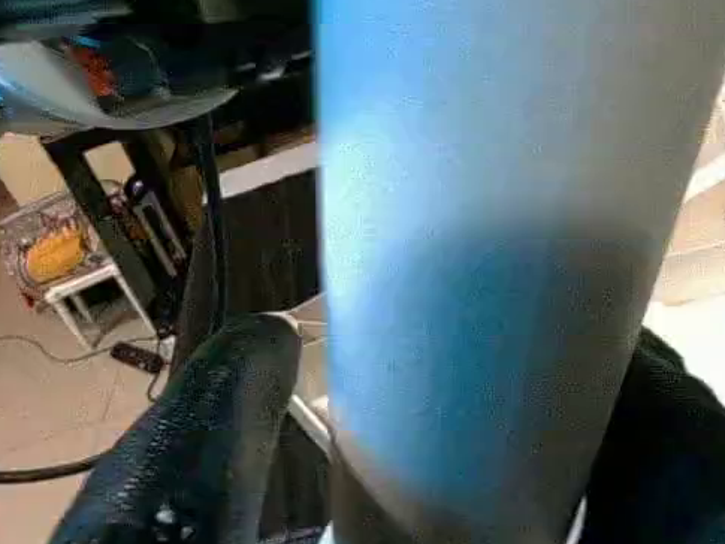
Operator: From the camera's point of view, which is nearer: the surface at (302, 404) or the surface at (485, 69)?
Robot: surface at (485, 69)
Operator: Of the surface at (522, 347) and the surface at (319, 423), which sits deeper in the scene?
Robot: surface at (319, 423)
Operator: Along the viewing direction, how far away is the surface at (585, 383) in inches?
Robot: 2.7
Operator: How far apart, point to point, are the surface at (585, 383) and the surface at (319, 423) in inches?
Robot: 13.8
